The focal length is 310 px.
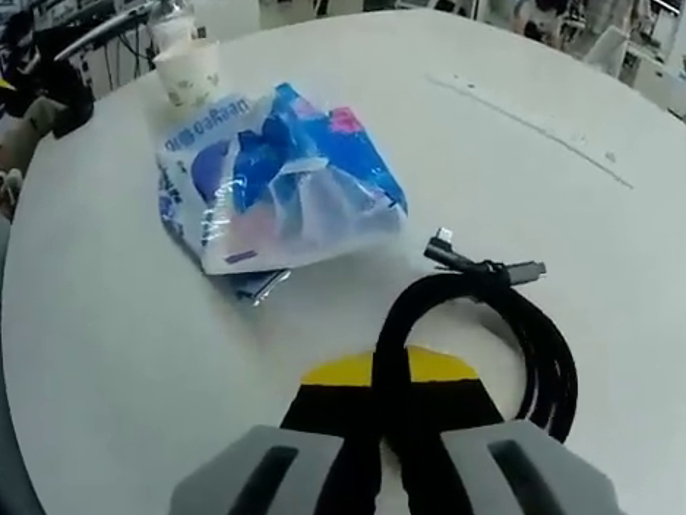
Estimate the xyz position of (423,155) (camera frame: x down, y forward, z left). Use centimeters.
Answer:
(-8.2, 23.6, -6.4)

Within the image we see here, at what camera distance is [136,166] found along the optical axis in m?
0.248

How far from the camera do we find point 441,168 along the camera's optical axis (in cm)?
22.5

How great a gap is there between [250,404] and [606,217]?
284mm

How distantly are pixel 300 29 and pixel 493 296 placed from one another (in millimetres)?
661

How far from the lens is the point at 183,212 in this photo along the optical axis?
196 mm

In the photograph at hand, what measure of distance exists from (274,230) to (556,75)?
581 mm

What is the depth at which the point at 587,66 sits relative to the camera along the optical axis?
473 mm

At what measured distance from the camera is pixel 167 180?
0.215 metres

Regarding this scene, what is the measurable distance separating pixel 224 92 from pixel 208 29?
6.018ft

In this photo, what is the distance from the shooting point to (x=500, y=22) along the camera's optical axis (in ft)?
5.480

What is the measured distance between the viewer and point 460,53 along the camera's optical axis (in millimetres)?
419

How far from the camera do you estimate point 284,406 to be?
0.429ft

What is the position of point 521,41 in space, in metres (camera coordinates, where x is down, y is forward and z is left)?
(-0.537, 0.538, -0.433)

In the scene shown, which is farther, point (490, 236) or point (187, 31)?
point (187, 31)

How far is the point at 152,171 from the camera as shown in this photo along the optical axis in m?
0.240

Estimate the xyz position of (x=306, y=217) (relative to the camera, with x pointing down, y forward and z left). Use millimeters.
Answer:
(-16, 124, 15)

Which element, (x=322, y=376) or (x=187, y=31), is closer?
(x=322, y=376)

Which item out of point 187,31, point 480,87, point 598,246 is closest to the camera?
point 598,246

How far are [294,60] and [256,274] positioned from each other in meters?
0.393

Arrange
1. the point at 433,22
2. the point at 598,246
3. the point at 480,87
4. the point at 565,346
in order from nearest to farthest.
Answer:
the point at 565,346 < the point at 598,246 < the point at 480,87 < the point at 433,22

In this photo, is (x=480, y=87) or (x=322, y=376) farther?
(x=480, y=87)

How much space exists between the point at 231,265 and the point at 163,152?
17.8 centimetres
